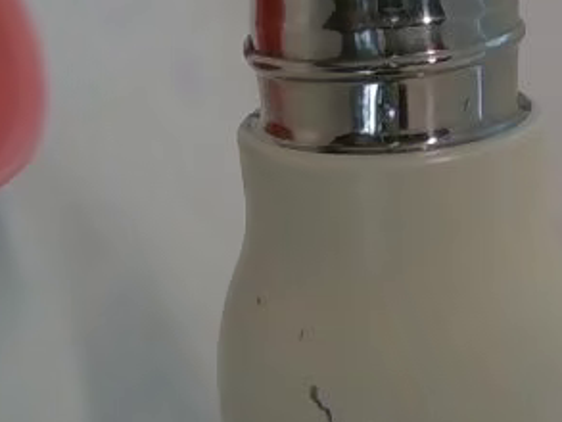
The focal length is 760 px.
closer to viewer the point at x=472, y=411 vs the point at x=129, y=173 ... the point at x=472, y=411
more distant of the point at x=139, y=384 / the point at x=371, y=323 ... the point at x=139, y=384
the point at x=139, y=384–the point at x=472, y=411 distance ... 0.217 m
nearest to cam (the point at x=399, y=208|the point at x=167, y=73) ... the point at x=399, y=208
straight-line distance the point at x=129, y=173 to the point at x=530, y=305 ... 0.257 m
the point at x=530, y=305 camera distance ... 0.109 m
